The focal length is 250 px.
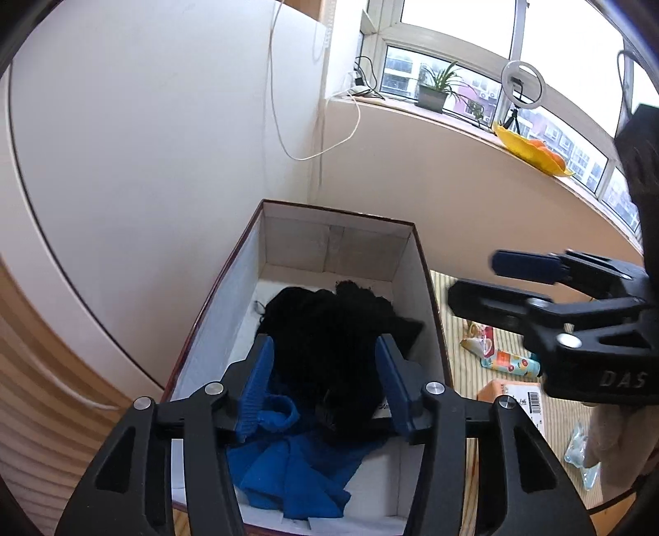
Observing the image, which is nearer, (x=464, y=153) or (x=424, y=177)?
(x=464, y=153)

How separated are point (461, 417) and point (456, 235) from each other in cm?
68.8

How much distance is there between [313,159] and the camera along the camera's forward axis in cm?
61.7

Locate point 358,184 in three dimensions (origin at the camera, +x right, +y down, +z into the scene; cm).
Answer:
(9.1, -24.0, 64.3)

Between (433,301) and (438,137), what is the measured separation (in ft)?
1.612

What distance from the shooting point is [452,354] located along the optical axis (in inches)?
11.09

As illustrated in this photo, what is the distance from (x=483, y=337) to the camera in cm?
29.1

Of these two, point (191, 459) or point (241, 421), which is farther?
point (241, 421)

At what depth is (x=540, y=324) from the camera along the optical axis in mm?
64

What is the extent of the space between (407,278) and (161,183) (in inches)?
11.39

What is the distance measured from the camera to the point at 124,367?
0.672 feet

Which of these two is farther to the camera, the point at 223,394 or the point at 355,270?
the point at 355,270

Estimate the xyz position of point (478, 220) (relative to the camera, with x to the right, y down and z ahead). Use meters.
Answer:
(0.420, -0.147, 0.592)

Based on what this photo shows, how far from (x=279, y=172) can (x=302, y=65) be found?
0.234m

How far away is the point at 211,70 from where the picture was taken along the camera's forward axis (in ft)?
0.641

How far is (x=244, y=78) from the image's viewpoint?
0.253 meters

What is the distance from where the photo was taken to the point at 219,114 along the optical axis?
248 mm

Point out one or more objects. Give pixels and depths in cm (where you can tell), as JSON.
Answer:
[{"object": "blue cloth", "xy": [297, 466], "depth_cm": 15.6}, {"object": "box", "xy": [231, 297], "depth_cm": 23.5}, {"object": "black pouch", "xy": [330, 326]}]
